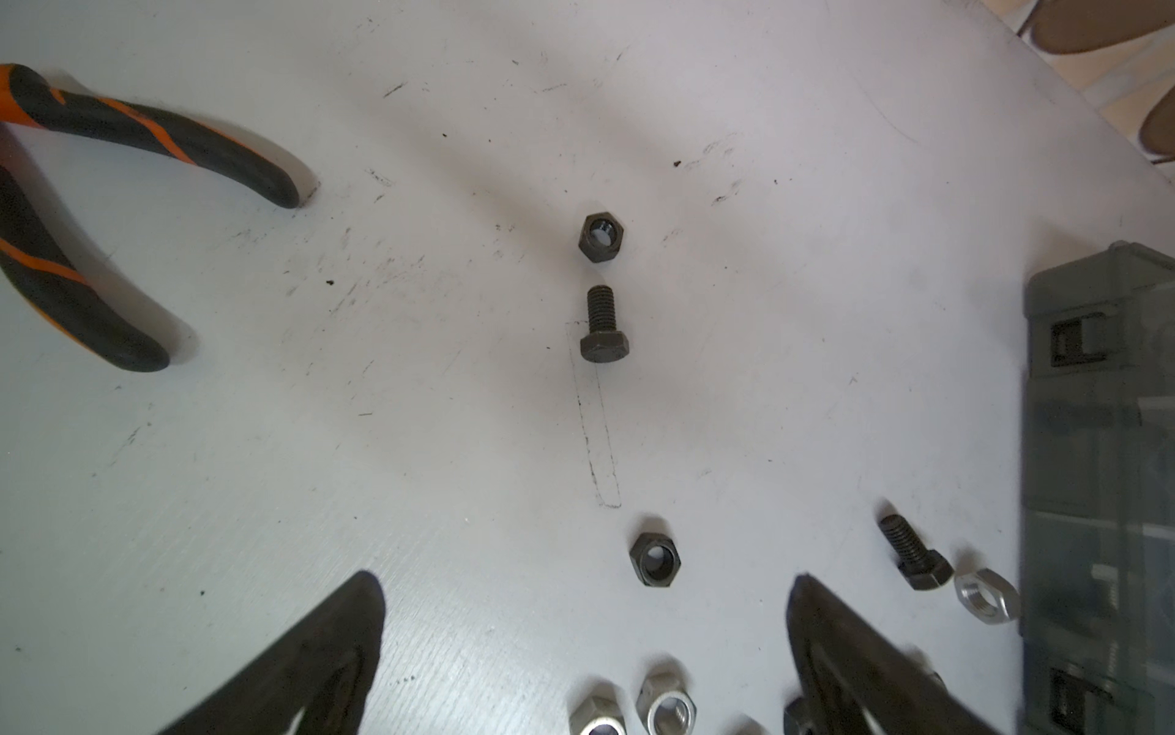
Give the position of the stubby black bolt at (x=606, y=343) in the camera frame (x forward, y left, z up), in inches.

7.5, -0.4, 0.4

